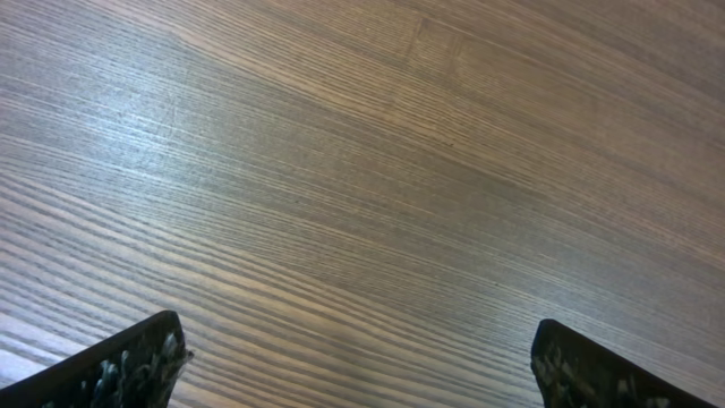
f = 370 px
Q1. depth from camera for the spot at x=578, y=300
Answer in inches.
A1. 11.6

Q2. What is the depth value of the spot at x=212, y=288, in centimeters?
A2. 24.4

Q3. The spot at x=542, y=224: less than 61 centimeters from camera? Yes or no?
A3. Yes.

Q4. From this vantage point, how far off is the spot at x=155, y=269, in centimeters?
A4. 23.8

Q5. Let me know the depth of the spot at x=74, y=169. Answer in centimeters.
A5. 23.5

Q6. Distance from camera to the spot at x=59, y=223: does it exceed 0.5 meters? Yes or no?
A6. No.

